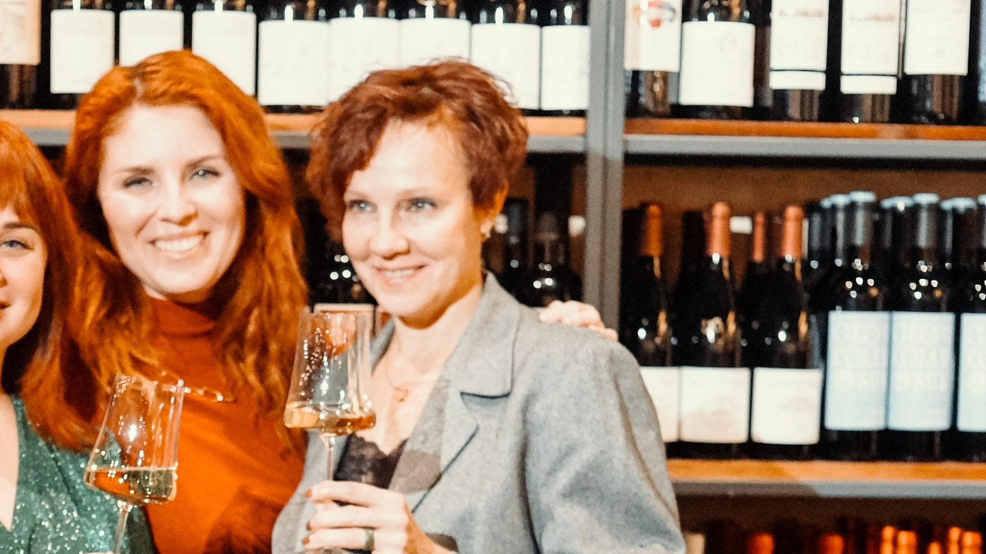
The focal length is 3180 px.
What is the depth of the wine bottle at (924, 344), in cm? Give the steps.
Opposite edges: (924, 196), (919, 460)
Physical size ~ 31.9 cm
Size in pixels = sqrt((924 - 919)**2 + (460 - 196)**2) = 264 px
Depth = focal length * physical size / size in pixels = 3180 * 31.9 / 264 = 384.2 cm
